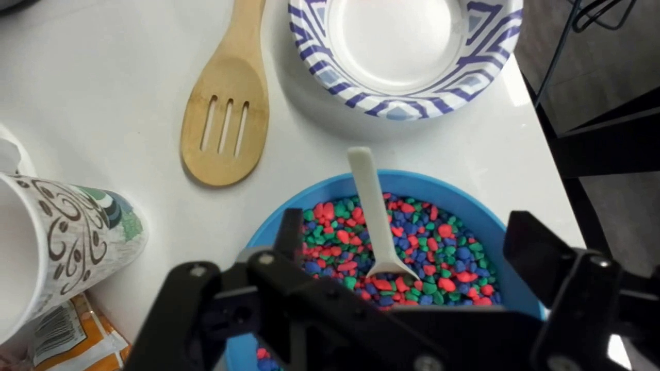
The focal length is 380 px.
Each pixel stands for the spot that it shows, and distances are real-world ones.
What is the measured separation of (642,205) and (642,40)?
1.620ft

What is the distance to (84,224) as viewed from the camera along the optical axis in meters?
0.199

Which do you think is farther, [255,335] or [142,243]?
[142,243]

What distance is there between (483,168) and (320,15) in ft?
0.518

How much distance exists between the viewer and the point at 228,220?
27.4 cm

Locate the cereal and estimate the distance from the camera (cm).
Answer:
[444, 247], 22.9 cm

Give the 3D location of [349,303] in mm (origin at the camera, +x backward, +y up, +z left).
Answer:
(-88, -27, -4)

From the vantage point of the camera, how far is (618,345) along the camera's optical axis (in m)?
0.271

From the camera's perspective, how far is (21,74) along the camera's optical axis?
28.1 centimetres

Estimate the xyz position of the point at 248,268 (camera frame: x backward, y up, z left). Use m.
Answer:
(-0.113, -0.024, 0.025)

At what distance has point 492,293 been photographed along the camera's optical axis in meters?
0.229

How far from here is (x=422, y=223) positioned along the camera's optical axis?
8.93 inches

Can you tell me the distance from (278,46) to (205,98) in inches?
2.56

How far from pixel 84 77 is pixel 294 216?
0.769 ft

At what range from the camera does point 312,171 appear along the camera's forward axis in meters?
0.274

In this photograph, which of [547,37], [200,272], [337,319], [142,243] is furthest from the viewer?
[547,37]

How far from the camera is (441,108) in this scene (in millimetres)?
240

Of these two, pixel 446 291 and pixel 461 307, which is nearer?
pixel 461 307
